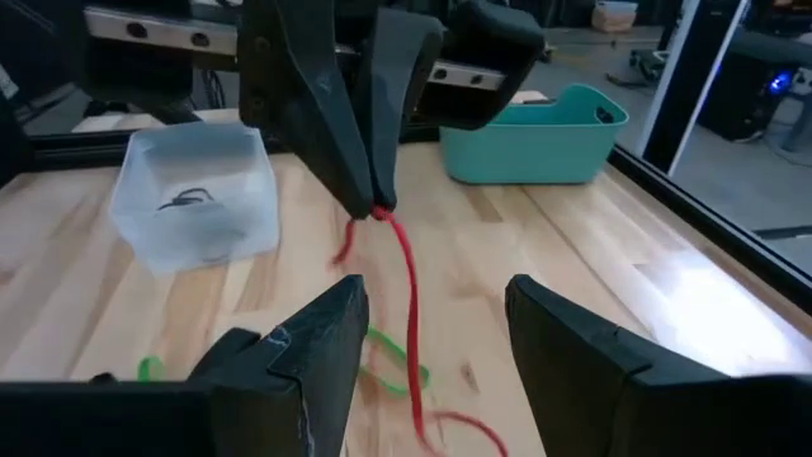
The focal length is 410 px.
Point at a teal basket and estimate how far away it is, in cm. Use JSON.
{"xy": [546, 144], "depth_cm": 43.5}
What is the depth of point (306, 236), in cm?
39.5
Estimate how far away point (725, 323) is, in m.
0.308
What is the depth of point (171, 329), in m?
0.300
